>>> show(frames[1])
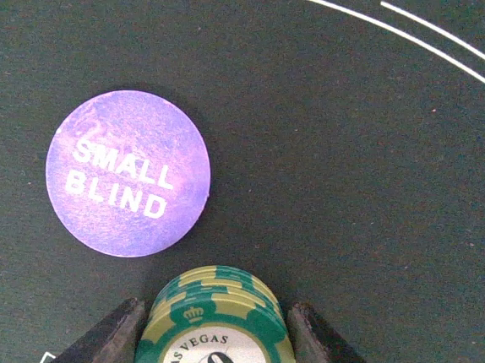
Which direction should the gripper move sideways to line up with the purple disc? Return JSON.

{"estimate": "left"}

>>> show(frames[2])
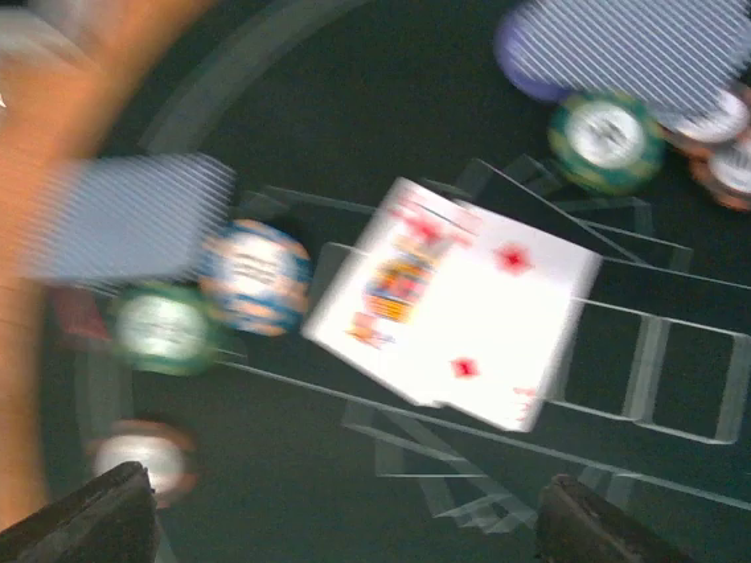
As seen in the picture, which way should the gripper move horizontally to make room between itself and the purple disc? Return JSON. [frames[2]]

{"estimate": "left"}

